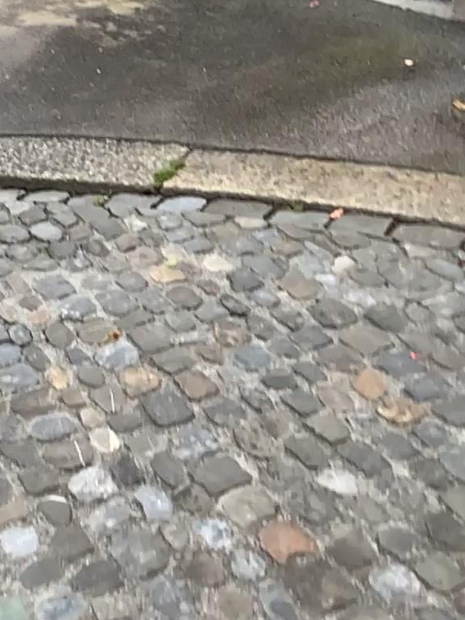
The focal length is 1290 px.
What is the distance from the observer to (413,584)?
7.43ft

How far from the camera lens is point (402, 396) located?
2.79m

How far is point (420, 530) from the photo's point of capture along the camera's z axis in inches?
94.1

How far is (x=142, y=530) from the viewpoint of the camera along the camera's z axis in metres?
2.44

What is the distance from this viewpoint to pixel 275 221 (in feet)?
11.9

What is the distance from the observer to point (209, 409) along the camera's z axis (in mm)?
2799

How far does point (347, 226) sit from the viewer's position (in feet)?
11.7

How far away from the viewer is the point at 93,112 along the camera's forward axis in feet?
14.5
